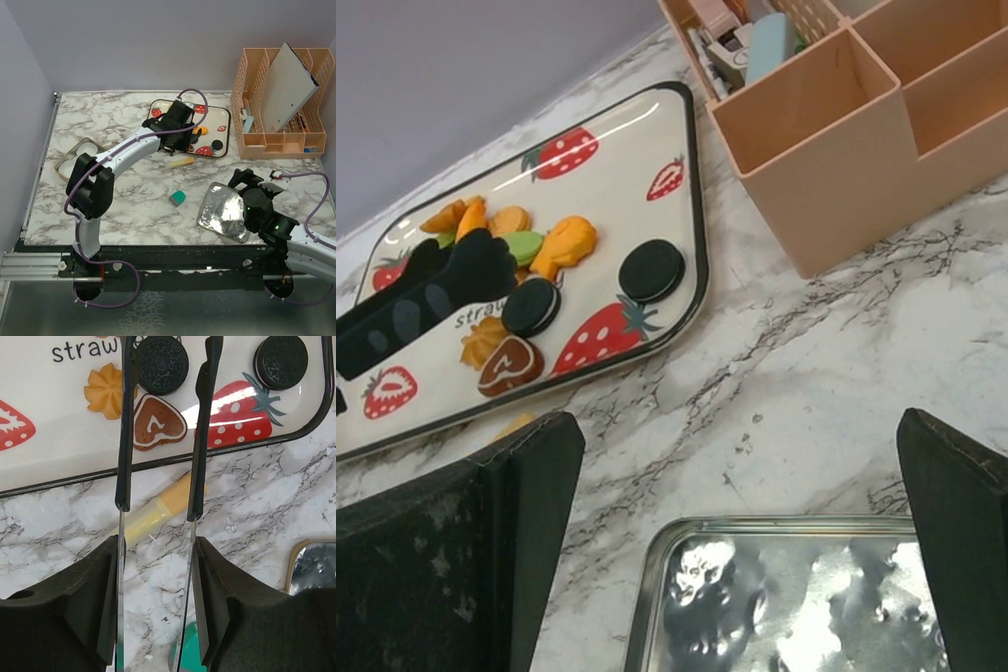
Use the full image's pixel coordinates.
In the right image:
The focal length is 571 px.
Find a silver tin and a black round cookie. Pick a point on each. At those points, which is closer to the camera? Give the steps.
Silver tin: at (667, 540), depth ~ 28.9 cm
Black round cookie: at (531, 306), depth ~ 40.8 cm
Comparison: 28.9 < 40.8
Closer: silver tin
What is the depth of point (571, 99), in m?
0.563
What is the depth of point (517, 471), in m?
0.111
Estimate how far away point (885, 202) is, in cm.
30.4
